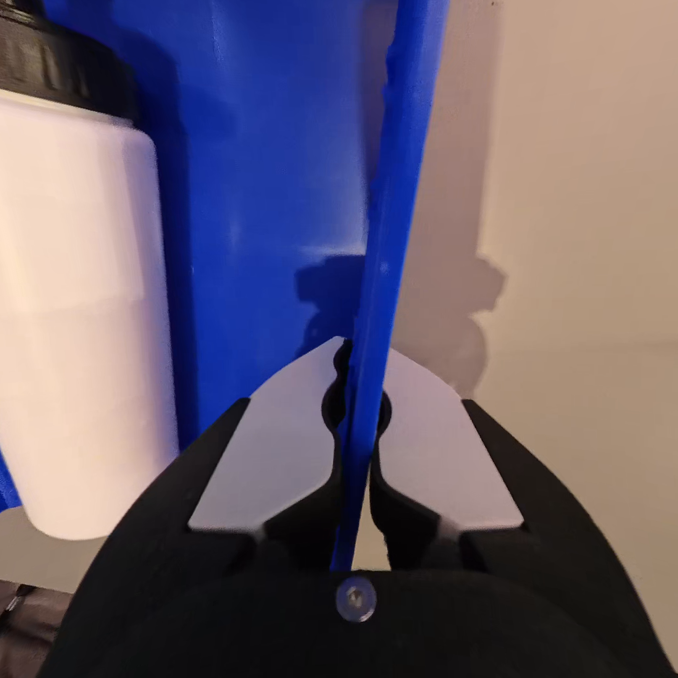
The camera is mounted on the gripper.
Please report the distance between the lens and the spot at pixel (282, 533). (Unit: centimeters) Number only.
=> 6.4
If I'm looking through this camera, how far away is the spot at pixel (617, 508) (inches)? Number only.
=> 7.4
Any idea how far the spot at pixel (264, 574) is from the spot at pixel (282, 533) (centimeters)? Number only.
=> 1.1
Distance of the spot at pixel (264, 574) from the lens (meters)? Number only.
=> 0.053
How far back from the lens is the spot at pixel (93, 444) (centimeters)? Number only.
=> 14.7
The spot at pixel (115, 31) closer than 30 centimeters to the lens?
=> Yes.
